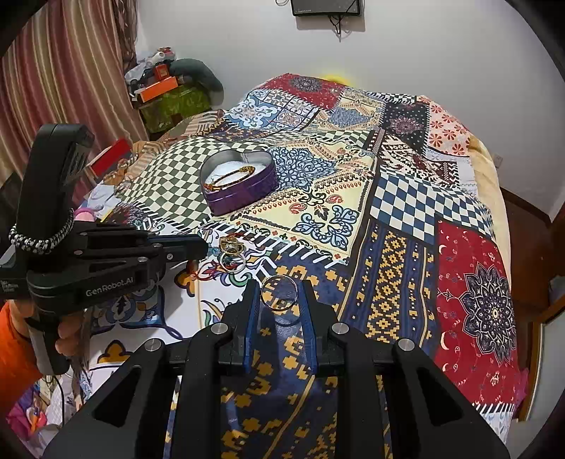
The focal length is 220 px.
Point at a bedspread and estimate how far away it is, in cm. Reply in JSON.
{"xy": [405, 197], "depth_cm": 22.4}
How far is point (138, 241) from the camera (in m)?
0.16
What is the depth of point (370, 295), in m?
0.16
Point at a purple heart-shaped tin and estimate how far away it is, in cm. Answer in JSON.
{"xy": [247, 192], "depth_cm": 25.0}
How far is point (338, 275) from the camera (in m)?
0.16
